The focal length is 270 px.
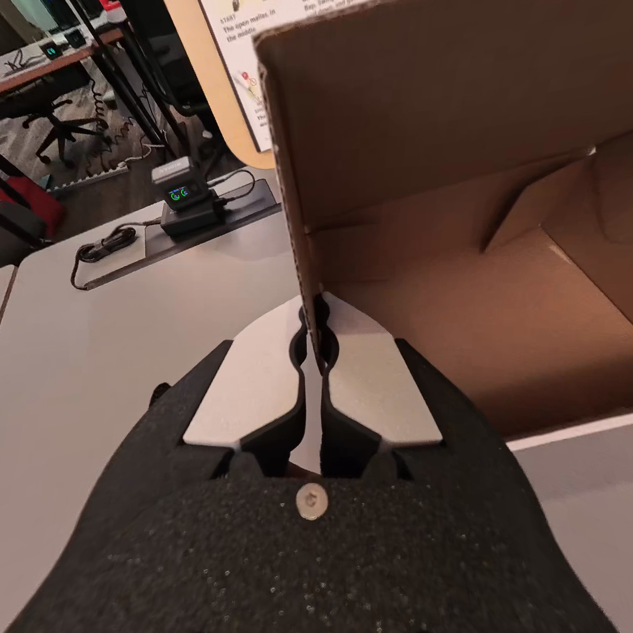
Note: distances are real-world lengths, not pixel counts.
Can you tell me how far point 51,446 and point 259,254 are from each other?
0.370 meters

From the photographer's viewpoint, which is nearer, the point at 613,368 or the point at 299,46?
the point at 299,46

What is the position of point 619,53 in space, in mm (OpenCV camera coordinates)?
(133, -115, 116)

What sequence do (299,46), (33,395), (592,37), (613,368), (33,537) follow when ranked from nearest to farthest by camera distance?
(299,46) → (592,37) → (613,368) → (33,537) → (33,395)

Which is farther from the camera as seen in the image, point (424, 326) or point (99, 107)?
point (99, 107)

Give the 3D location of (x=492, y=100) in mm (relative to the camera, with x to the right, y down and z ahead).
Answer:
(83, -102, 125)

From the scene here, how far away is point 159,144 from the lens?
2100 mm

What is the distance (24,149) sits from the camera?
2.743m

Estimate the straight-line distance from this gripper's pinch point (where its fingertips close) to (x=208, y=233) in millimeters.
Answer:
411

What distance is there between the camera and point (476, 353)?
0.950ft

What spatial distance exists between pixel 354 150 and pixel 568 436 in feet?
0.819

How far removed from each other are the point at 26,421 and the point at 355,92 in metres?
0.533

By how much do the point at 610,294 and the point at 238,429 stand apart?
39.6 centimetres

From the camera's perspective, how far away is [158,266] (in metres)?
0.461

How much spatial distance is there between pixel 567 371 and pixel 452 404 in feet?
0.962

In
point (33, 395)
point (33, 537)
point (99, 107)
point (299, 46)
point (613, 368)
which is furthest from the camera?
point (99, 107)

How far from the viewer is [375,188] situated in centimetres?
19.5

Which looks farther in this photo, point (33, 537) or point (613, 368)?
point (33, 537)

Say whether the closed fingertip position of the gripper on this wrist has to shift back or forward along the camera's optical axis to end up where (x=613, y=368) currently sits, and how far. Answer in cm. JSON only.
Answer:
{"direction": "forward", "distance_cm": 11.8}

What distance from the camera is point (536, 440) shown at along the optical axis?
0.209 m

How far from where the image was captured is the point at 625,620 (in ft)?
0.609

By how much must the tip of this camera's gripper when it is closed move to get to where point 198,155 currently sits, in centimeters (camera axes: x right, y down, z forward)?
(-87.9, -119.2, 183.5)

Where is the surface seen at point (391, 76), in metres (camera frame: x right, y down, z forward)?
(0.027, -0.086, 0.095)

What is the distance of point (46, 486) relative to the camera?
0.310 meters

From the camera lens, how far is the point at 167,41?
117.1 centimetres

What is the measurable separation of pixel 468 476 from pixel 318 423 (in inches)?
9.71

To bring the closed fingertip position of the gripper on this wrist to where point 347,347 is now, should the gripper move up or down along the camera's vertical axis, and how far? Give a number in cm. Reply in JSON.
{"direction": "down", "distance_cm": 2.1}
